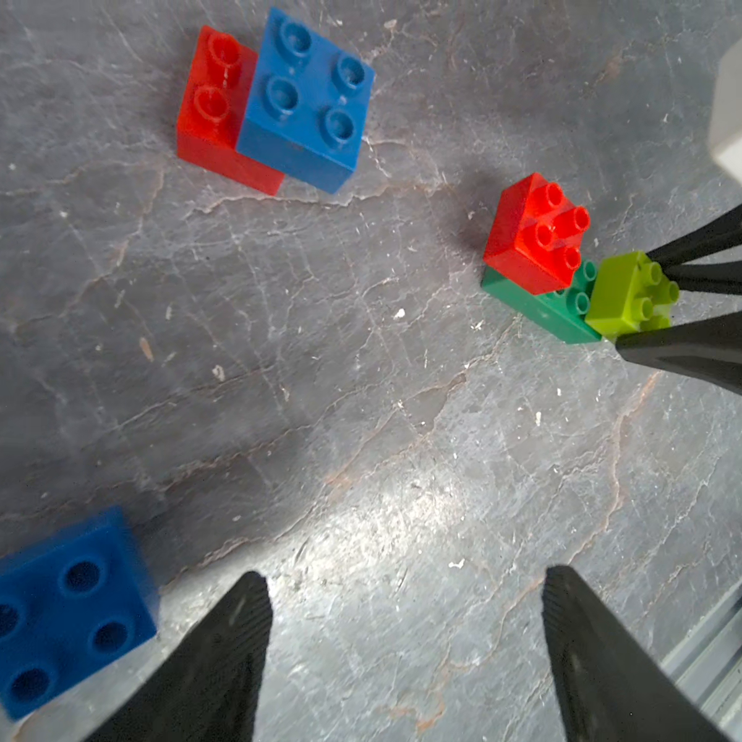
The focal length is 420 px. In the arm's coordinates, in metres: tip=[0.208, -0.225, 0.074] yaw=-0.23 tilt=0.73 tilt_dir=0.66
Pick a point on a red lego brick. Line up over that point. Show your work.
Red lego brick: pixel (208, 119)
Where the gripper would land: (316, 522)
Gap right in the picture ≈ -0.040 m
Gap up in the picture ≈ 0.116 m
Picture right, in the arm's axes = (cos(yaw), sin(yaw)) = (cos(-0.23), sin(-0.23)) = (0.974, -0.228)
Picture up, in the arm's axes = (-sin(yaw), cos(yaw)) = (0.228, 0.974)
Move = gap right × picture right + gap up × picture up = -0.040 × (0.974, -0.228) + 0.116 × (0.228, 0.974) = (-0.013, 0.122) m
New position = tip + move = (0.208, -0.225) + (-0.013, 0.122) = (0.195, -0.103) m
Distance to move = √((-0.013)² + 0.122²) = 0.123 m
Lined up already (within 0.02 m)? 0.123 ≥ 0.02, so no
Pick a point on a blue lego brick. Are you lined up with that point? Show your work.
Blue lego brick: pixel (310, 88)
Where the gripper would land: (316, 522)
Gap right in the picture ≈ -0.017 m
Gap up in the picture ≈ 0.123 m
Picture right, in the arm's axes = (cos(yaw), sin(yaw)) = (cos(-0.23), sin(-0.23)) = (0.974, -0.228)
Picture up, in the arm's axes = (-sin(yaw), cos(yaw)) = (0.228, 0.974)
Move = gap right × picture right + gap up × picture up = -0.017 × (0.974, -0.228) + 0.123 × (0.228, 0.974) = (0.011, 0.124) m
New position = tip + move = (0.208, -0.225) + (0.011, 0.124) = (0.219, -0.101) m
Distance to move = √(0.011² + 0.124²) = 0.124 m
Lined up (within 0.02 m)? 0.124 ≥ 0.02, so no
